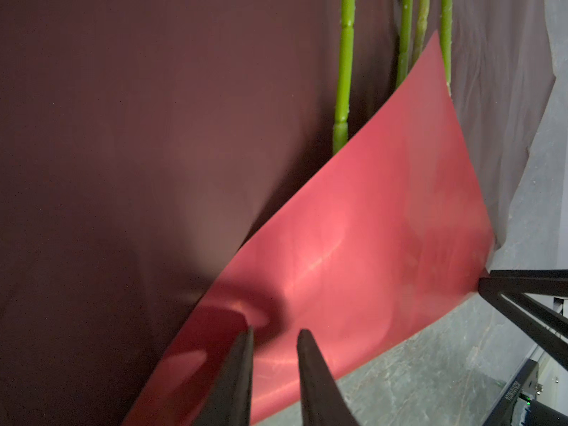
Give the depth of the spot at pixel (63, 121) relative to the camera. Measure in centimetres. A rough figure will do. Number only.
6
What distance is the spot at pixel (118, 198) from the camera at, in centimetres? A rough figure will do. Number only.
7
For the spot at pixel (196, 407) and the spot at pixel (368, 210), which is farther from the camera?
spot at pixel (368, 210)
please estimate depth for the spot at pixel (33, 27)
Measure in centimetres. A rough figure will do. Number only.
5
The spot at pixel (196, 407) is how far from the spot at pixel (509, 194), in centimetres? A rough figure will do. Number only.
34
Is it the case that the spot at pixel (509, 194) is closer to the camera than the spot at pixel (393, 379)? Write 1 for yes and 0 for no.
0
